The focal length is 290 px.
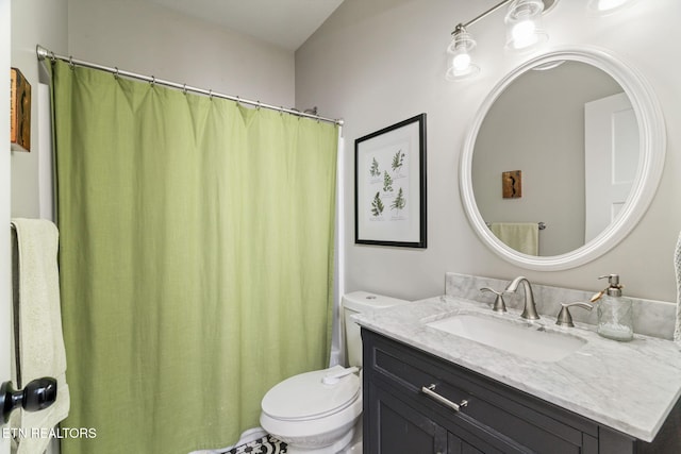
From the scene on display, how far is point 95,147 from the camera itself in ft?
4.34

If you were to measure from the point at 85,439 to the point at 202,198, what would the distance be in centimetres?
121

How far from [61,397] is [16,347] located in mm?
207

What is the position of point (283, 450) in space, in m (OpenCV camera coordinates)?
(-0.31, 1.22, 1.59)

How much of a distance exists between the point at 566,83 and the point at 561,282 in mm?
715

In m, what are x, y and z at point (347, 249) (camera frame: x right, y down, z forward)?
(0.05, 0.16, 2.06)

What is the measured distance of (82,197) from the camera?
131 cm

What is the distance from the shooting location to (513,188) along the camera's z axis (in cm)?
120

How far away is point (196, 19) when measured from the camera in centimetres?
217

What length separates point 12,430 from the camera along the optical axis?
685 millimetres

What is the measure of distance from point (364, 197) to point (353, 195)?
12 cm

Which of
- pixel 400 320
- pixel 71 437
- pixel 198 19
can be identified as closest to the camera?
pixel 400 320

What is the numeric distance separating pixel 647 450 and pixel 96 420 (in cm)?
201

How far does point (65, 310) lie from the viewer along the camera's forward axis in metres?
1.26

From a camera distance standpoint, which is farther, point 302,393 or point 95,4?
point 95,4

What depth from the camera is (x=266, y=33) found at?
236 cm

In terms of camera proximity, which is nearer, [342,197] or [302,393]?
[302,393]

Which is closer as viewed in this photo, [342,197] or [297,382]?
[297,382]

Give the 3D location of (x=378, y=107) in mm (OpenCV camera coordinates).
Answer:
(231, -730, 1788)

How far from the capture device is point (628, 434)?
511 millimetres

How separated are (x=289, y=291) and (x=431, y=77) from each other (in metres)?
1.45

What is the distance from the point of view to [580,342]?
2.93ft

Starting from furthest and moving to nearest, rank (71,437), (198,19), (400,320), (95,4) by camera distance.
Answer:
1. (198,19)
2. (95,4)
3. (71,437)
4. (400,320)
